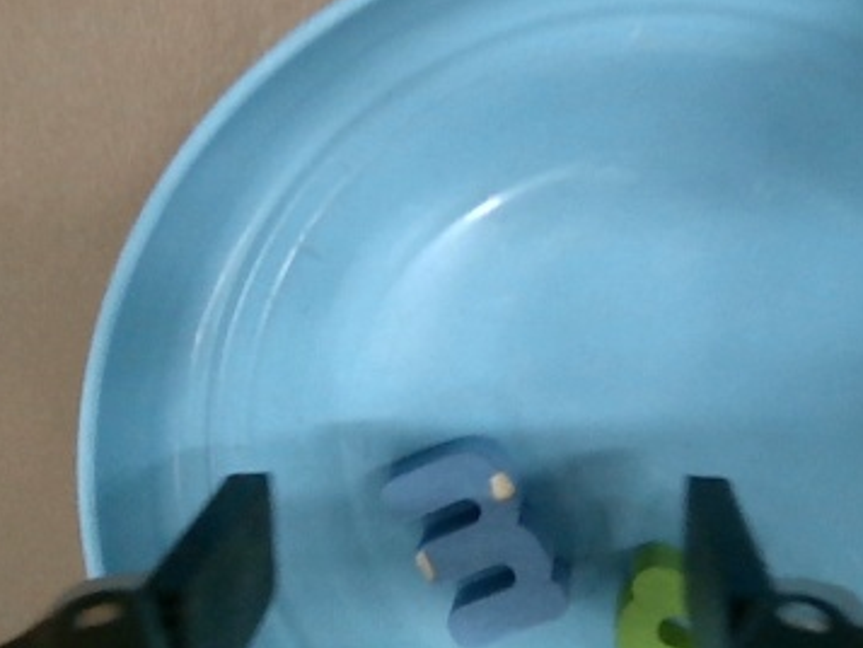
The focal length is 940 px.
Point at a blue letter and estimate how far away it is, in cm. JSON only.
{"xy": [472, 537], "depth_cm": 17.1}
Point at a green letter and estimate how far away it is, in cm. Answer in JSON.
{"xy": [653, 622], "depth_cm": 16.9}
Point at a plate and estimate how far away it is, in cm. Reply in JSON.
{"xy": [721, 211], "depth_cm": 16.7}
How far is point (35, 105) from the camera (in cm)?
18.0
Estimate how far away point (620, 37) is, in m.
0.160
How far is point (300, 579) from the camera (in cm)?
18.1
